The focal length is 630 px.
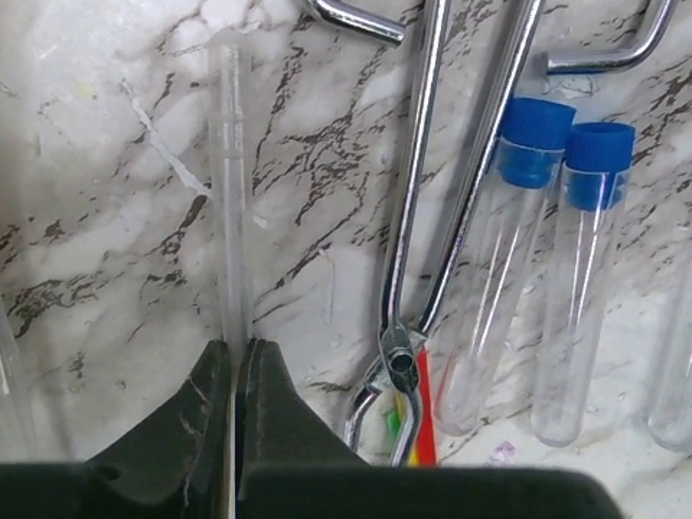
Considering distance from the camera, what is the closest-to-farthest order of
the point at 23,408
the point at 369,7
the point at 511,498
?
the point at 511,498, the point at 369,7, the point at 23,408

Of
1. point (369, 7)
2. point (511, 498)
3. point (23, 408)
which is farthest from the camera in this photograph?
point (23, 408)

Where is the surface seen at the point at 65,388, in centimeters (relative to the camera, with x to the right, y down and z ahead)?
(-7.1, 3.3, 15.0)

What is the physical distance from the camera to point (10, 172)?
0.127 metres

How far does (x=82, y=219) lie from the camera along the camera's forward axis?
0.439 ft

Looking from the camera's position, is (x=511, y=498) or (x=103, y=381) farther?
(x=103, y=381)

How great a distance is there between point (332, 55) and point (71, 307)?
0.083 meters

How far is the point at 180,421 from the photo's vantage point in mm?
90

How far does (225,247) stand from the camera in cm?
14.2

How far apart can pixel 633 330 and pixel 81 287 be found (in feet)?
0.453

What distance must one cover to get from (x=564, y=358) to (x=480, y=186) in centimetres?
5.6

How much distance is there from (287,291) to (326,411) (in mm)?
37

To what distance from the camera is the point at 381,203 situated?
14.3 cm

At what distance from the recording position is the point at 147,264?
0.141 meters

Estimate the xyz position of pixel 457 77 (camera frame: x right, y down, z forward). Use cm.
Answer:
(2.3, -3.8, 13.4)

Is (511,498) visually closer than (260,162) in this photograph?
Yes

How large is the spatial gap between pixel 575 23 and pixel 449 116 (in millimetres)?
30

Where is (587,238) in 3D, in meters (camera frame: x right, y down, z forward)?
(0.056, -0.005, 0.154)

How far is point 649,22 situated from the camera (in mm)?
134

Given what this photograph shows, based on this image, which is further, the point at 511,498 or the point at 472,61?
the point at 472,61

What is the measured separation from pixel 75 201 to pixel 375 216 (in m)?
0.067

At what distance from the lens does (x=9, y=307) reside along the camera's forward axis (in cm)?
13.9

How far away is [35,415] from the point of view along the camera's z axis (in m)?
0.153
